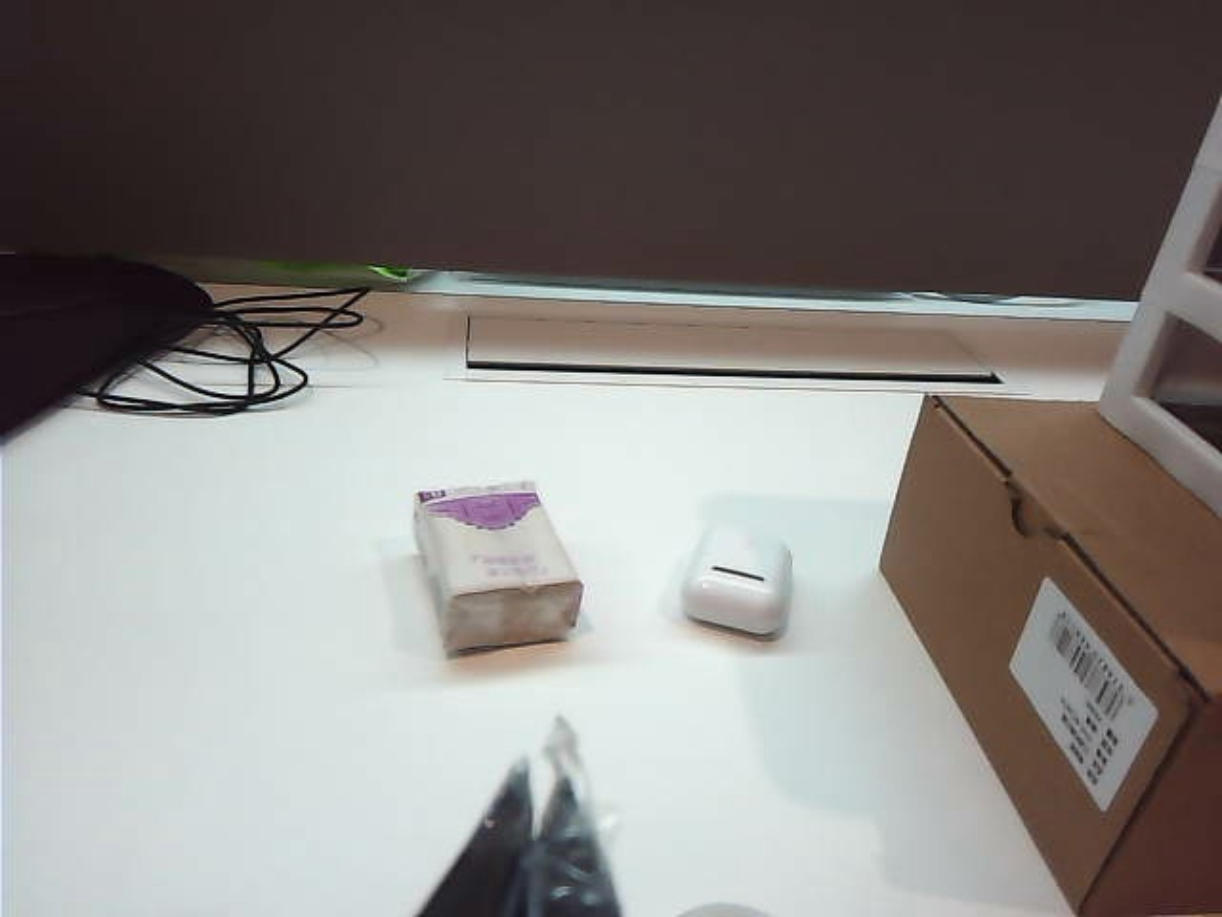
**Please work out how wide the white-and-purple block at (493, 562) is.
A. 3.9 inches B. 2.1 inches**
B.

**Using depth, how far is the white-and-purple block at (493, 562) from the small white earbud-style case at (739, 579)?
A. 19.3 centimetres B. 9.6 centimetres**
B.

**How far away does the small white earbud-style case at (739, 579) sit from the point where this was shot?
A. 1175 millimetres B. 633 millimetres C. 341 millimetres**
C.

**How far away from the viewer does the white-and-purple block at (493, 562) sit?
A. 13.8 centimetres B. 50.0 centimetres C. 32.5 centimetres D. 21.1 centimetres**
C.

